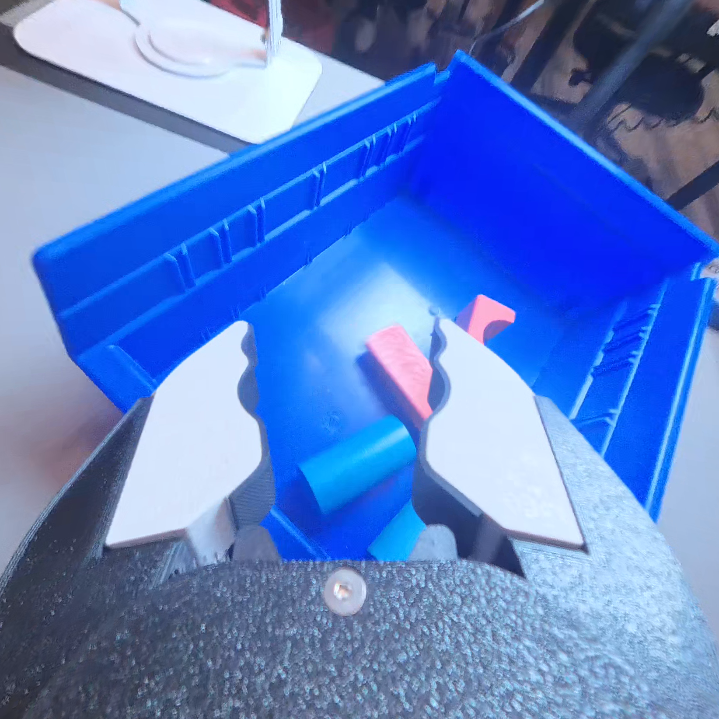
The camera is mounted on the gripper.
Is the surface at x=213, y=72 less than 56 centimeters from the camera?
Yes.
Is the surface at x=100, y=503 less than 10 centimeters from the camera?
Yes.
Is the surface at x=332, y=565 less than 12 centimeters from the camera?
Yes.
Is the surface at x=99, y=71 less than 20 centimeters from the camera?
No.
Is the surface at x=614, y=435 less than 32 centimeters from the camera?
Yes.
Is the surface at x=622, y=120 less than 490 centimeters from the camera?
Yes.
